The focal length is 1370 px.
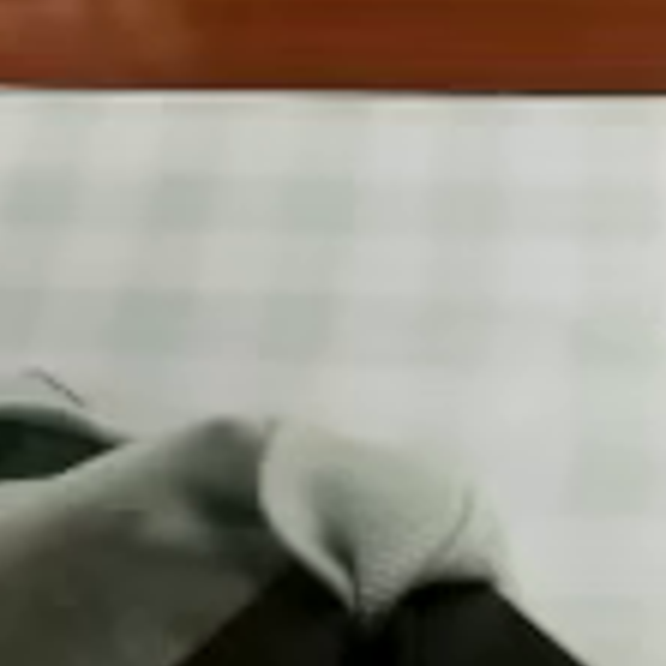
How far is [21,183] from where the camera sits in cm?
76.9

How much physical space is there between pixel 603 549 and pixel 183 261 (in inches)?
10.46

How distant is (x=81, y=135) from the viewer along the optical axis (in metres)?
0.785

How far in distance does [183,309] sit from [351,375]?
0.097 m

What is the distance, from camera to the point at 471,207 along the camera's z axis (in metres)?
0.731

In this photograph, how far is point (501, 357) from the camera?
0.681 m

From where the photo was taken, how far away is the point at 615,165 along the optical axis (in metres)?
0.736

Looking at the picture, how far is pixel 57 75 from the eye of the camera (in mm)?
827

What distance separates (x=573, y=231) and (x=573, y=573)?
18.9cm

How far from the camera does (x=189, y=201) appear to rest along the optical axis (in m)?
0.752

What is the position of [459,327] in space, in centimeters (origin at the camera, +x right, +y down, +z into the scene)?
(6.4, -0.3, 69.3)

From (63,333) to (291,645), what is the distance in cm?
57.9

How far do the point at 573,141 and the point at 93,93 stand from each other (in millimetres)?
279

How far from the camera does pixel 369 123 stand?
0.769 m

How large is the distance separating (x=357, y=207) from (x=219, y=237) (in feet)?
0.249

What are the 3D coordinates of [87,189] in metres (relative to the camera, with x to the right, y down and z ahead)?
(-0.136, -0.080, 0.763)

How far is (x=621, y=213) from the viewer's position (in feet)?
2.360

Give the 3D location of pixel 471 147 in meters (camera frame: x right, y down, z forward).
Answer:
(0.076, -0.102, 0.752)
